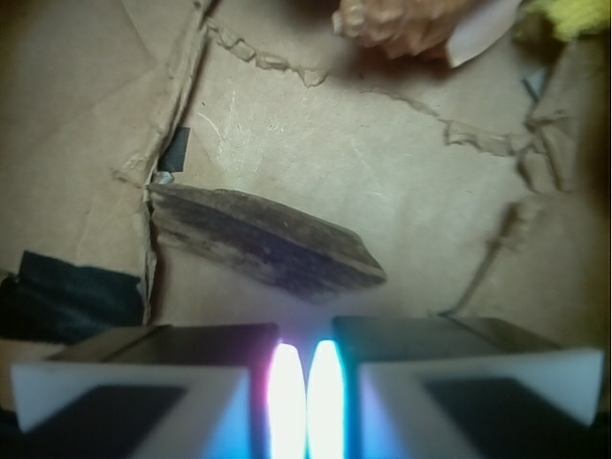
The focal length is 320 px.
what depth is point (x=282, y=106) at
9.5 centimeters.
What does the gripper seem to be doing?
reaching for an object to pick up
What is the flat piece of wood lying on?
The flat piece of wood is lying on brown cardboard.
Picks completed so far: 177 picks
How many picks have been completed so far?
So far, 177 picks have been completed.
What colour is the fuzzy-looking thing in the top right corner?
yellow
